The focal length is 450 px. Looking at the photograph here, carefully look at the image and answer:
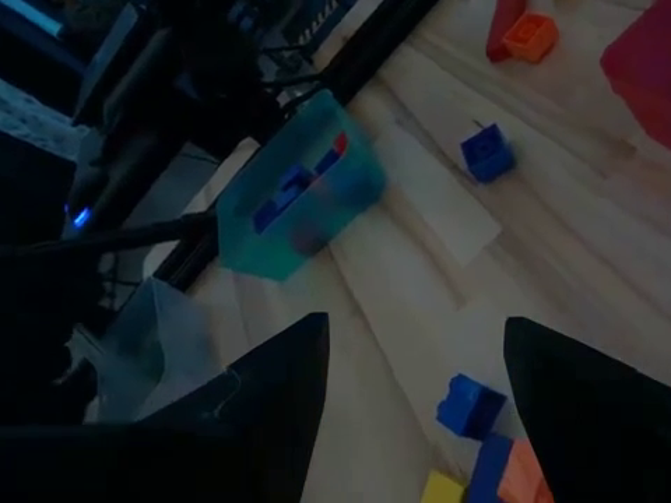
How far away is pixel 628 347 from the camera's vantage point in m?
0.237

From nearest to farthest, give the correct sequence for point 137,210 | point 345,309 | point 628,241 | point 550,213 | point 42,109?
point 628,241
point 550,213
point 345,309
point 137,210
point 42,109

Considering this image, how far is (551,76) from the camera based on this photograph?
356mm

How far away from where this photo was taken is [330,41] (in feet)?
2.183

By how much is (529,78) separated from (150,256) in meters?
0.663

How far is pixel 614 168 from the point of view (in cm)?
28.5

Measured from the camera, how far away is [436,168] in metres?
0.405

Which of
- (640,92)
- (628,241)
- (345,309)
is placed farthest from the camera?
(345,309)

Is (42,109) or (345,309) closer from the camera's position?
(345,309)

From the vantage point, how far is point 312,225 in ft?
1.486

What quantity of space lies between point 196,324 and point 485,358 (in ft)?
1.262

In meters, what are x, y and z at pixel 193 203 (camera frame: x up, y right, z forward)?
(0.079, -0.230, 0.767)

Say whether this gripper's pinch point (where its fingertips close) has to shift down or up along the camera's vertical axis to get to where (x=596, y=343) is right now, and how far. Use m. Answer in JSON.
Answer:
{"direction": "down", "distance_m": 0.034}

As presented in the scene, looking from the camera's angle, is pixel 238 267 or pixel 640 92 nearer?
pixel 640 92

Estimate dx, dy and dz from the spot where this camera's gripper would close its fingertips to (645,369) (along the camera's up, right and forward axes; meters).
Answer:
(-0.045, 0.145, 0.119)

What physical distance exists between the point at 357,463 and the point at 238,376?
0.297m

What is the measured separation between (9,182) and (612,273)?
4122mm

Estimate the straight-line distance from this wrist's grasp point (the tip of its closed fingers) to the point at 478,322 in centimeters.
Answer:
22.0

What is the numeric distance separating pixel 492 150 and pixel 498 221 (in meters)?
0.056

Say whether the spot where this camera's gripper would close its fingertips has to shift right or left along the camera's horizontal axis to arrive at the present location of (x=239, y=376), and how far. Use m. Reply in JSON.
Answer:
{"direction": "left", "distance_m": 0.036}

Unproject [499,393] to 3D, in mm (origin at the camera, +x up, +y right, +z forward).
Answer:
(-90, 105, 279)

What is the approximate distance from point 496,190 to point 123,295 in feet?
1.889

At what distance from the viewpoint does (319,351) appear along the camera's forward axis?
93 millimetres

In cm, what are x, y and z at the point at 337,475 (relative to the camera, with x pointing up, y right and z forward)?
(-17.0, 0.2, 34.3)

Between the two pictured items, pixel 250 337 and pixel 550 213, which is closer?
pixel 550 213

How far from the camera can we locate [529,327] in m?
0.093

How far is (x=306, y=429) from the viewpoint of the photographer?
87 millimetres
